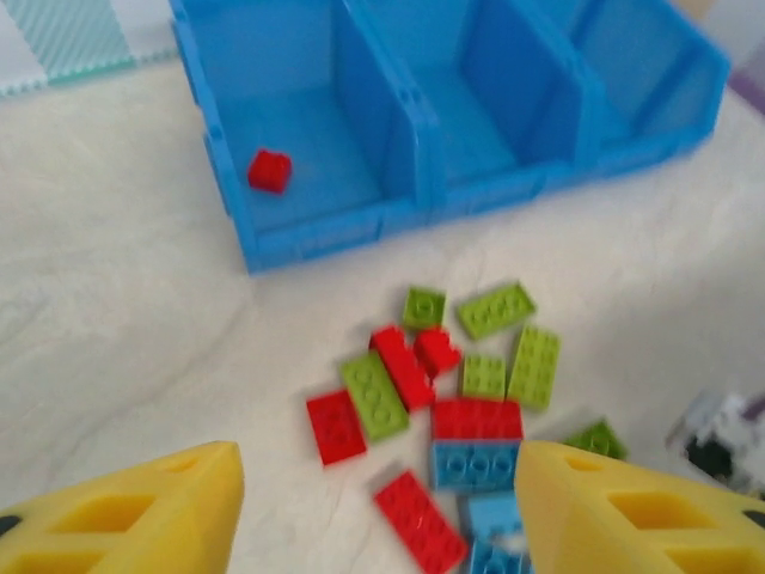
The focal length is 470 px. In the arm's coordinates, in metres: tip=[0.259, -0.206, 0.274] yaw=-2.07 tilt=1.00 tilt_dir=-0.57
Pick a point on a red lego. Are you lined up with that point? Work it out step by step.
Red lego: at (436, 547)
Spot straight below the gripper: (335, 538)
Error right in the picture ≈ 0.065 m
Error up in the picture ≈ -0.006 m
Picture right, in the arm's axes = (cos(yaw), sin(yaw)) = (cos(-2.07), sin(-2.07)) = (-0.479, -0.878)
Picture up, in the arm's axes = (-sin(yaw), cos(yaw)) = (0.878, -0.479)
Move = error right × picture right + error up × picture up = 0.065 × (-0.479, -0.878) + (-0.006) × (0.878, -0.479) = (-0.036, -0.054) m
Target = tip + move = (0.259, -0.206) + (-0.036, -0.054) = (0.223, -0.260) m
Distance to move = √((-0.036)² + (-0.054)²) = 0.065 m
Lined up (within 0.02 m)? 0.065 ≥ 0.02, so no
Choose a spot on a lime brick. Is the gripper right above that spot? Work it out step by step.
Lime brick: at (384, 417)
Spot straight below the gripper: (335, 538)
Error right in the picture ≈ 0.033 m
Error up in the picture ≈ 0.077 m
Picture right, in the arm's axes = (cos(yaw), sin(yaw)) = (cos(-2.07), sin(-2.07)) = (-0.479, -0.878)
Picture up, in the arm's axes = (-sin(yaw), cos(yaw)) = (0.878, -0.479)
Move = error right × picture right + error up × picture up = 0.033 × (-0.479, -0.878) + 0.077 × (0.878, -0.479) = (0.052, -0.066) m
Target = tip + move = (0.259, -0.206) + (0.052, -0.066) = (0.311, -0.272) m
Distance to move = √(0.052² + (-0.066)²) = 0.084 m
Lined up (within 0.02 m)? 0.084 ≥ 0.02, so no
